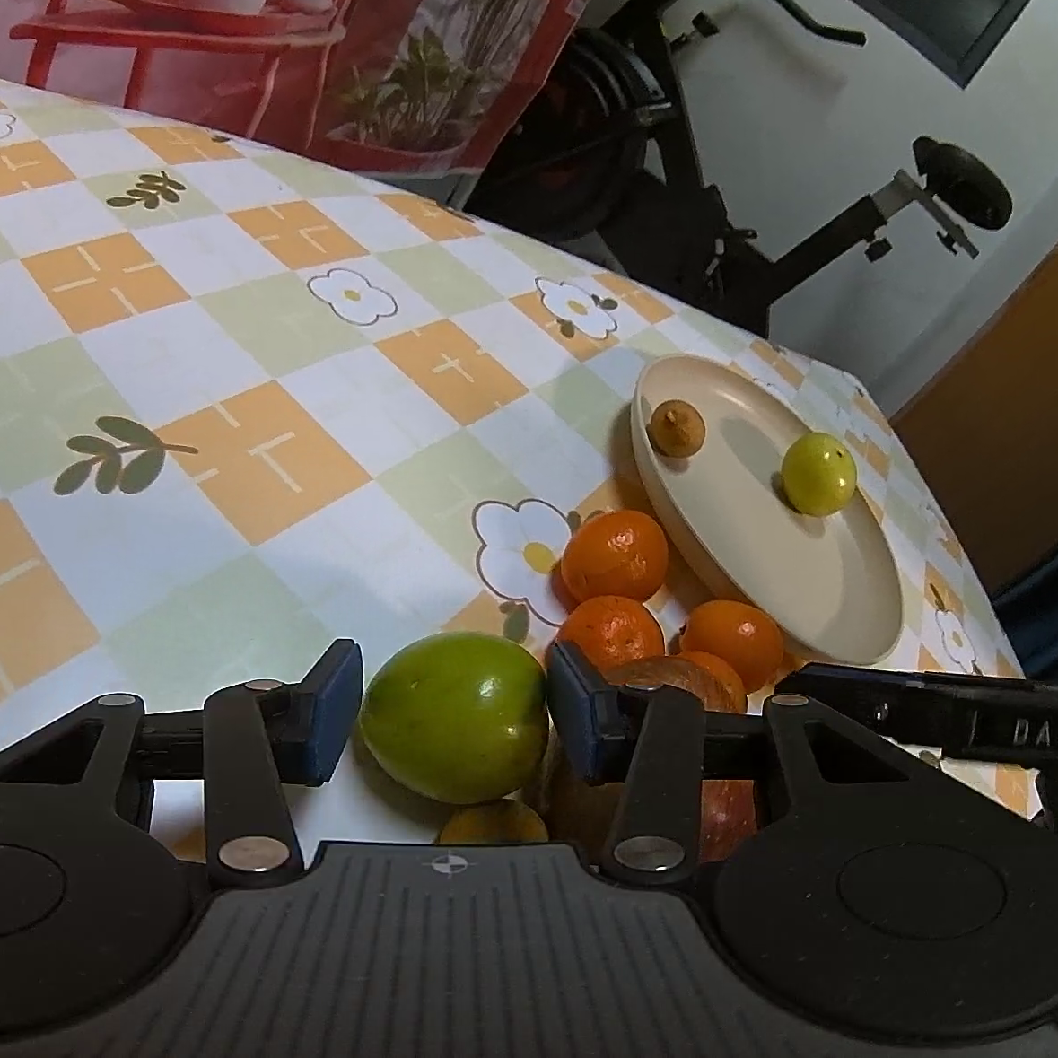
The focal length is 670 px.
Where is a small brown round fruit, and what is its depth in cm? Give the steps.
Pixel: (677, 428)
Edges: (655, 409), (697, 451)
Size in pixels = sqrt((697 - 655)**2 + (451 - 409)**2) = 59 px
Real size ~ 2.9 cm
Distance from the camera = focal length * real size / size in pixels = 670 * 2.9 / 59 = 32.9 cm
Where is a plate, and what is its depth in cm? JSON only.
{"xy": [826, 578], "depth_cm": 33.1}
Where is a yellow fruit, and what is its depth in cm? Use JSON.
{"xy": [507, 820], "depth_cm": 15.8}
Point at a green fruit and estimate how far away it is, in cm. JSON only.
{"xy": [452, 715], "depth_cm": 14.3}
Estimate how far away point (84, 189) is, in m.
0.27
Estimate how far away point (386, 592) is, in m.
0.21
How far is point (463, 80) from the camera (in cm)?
97.8
